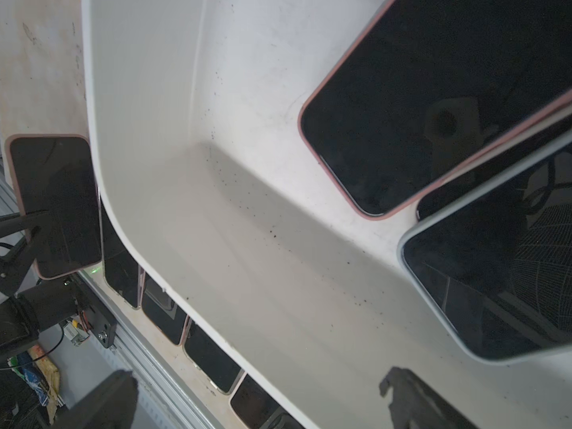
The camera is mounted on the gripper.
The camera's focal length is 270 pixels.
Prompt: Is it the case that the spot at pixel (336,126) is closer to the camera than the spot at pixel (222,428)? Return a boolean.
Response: True

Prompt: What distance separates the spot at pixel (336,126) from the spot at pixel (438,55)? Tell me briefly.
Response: approx 2 in

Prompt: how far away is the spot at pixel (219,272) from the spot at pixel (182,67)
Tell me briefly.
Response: Straight line: 5 in.

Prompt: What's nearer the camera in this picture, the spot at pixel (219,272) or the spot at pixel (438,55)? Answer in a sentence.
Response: The spot at pixel (438,55) is the nearer one.

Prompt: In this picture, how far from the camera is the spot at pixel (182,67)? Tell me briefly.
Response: 7 in.

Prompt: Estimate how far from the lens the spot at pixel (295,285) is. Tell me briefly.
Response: Somewhere near 7 in.

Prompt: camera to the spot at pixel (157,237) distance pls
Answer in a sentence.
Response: It's 7 in away.

